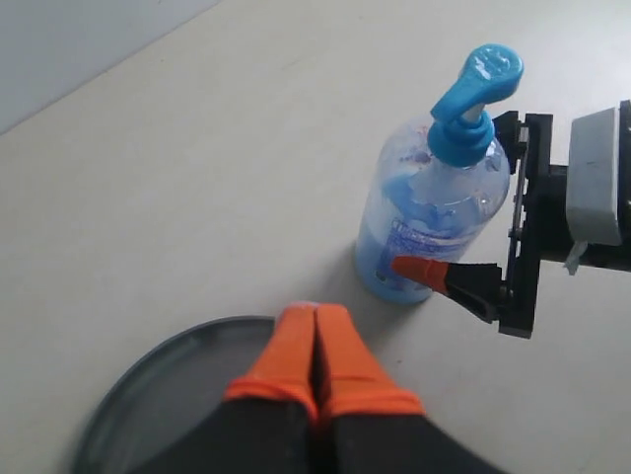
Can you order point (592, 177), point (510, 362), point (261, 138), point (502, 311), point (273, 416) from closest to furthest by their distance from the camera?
point (273, 416)
point (592, 177)
point (502, 311)
point (510, 362)
point (261, 138)

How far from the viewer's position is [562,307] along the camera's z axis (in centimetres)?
45.3

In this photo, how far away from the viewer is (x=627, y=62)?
60.1 centimetres

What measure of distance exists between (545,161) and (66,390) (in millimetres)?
404

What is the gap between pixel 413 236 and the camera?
31.7 centimetres

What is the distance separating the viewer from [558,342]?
17.21 inches

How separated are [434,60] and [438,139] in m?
0.36

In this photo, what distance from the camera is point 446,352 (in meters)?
0.42

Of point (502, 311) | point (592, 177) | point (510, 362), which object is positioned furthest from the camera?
point (510, 362)

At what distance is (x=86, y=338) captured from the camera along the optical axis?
0.43m

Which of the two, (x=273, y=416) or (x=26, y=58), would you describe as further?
(x=26, y=58)

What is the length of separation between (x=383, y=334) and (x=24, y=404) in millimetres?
305

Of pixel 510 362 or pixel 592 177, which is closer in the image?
pixel 592 177

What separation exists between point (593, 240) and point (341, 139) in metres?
0.32

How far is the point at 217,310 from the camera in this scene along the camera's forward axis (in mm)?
443

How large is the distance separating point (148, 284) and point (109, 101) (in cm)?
23.1

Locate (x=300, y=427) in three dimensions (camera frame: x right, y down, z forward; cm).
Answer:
(-0.2, 3.0, 7.0)

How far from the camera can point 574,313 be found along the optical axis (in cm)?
45.0

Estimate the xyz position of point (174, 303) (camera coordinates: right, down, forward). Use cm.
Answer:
(-12.8, 8.1, 44.6)

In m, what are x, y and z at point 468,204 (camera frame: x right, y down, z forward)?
(0.093, -0.006, 0.291)

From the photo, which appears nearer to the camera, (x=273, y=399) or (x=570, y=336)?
(x=273, y=399)

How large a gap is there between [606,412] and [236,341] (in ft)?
1.04

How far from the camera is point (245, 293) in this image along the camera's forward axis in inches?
17.74
